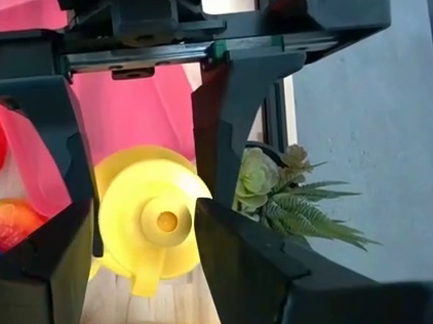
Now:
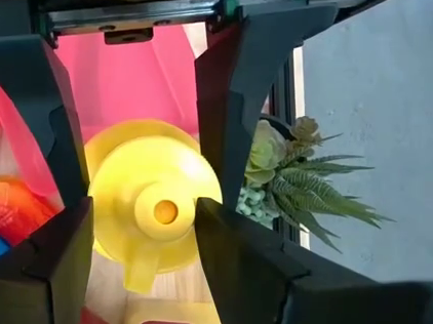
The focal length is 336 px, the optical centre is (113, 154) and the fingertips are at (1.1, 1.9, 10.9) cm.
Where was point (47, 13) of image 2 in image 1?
[65, 55]
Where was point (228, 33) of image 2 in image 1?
[217, 72]
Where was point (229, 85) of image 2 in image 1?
[220, 116]
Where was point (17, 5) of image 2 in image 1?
[43, 50]
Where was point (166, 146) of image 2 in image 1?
[167, 167]
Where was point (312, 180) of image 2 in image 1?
[302, 205]
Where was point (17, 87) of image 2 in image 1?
[41, 117]
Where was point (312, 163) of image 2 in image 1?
[302, 189]
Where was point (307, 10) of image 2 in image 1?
[280, 56]
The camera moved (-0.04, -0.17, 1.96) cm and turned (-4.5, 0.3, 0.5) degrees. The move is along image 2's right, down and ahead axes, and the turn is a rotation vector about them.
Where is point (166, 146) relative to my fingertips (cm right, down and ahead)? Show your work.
Match in image 1: (167, 167)
Lens distortion: small
With the camera's turn undone = (167, 167) rotated by (4.5, -0.3, -0.5) degrees = (165, 140)
Shift in y = 140 - 146 = -6 px, too small to triangulate
Estimated depth ~ 11.2 cm
Right of the camera = (x - centre x) * depth / focal length = (166 - 113) * 11.2 / 336 = 1.8 cm
Down from the camera = (y - centre y) * depth / focal length = (146 - 154) * 11.2 / 336 = -0.3 cm
Offset = (right, down, depth) - fingertips = (1.8, -0.3, 11.2) - (1.1, 1.9, 10.9) = (0.7, -2.2, 0.3) cm
Would closing now pinch that exact spot? no
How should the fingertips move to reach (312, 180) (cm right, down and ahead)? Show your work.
Match in image 1: (302, 205)
Lens distortion: small
With the camera's turn undone = (302, 205) rotated by (4.5, -0.3, -0.5) degrees = (298, 177)
Shift in x = 298 - 312 = -14 px
Pixels from centre = 298 - 113 = 185 px
Depth = (focal length * move right - pixels from centre * move ahead) / shift = (336 * (-0.04) - 185 * 1.96) / (-14) = (-13.44 - 362.6) / (-14) = -376.04 / (-14) = 26.9 cm
Right of the camera ~ 16.1 cm
Down from the camera ~ 2.2 cm
Offset = (right, down, depth) - fingertips = (16.1, 2.2, 26.9) - (1.1, 1.9, 10.9) = (15.0, 0.3, 16.0) cm
Would closing now pinch that exact spot? no
